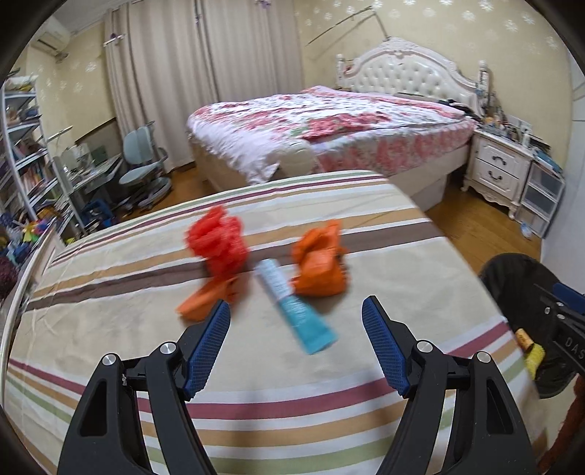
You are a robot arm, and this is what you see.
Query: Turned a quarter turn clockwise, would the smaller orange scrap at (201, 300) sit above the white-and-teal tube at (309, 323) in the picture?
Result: yes
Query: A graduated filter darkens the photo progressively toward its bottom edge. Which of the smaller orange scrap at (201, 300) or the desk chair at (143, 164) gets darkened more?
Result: the smaller orange scrap
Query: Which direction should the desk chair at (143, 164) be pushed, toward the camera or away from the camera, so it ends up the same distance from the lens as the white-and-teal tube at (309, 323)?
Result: toward the camera
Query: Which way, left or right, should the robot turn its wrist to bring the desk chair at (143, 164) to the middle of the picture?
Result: left
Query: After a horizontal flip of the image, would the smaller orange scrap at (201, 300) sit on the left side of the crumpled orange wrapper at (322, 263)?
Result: no
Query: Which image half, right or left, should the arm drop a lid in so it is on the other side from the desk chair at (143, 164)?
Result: right
